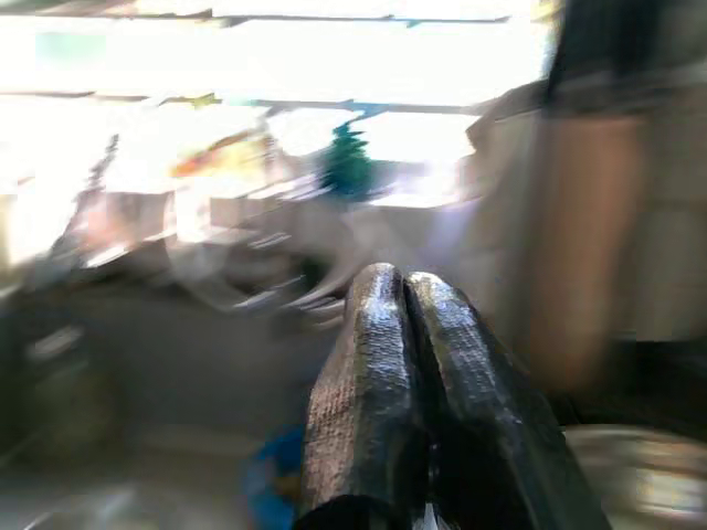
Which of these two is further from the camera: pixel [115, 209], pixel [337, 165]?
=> Pixel [115, 209].
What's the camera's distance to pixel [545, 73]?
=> 36.6 cm.
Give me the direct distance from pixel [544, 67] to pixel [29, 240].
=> 66.8 cm.
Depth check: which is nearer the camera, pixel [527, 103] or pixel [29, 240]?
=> Pixel [527, 103].
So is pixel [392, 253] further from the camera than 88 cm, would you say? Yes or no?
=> No.
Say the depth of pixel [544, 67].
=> 36.9 cm.
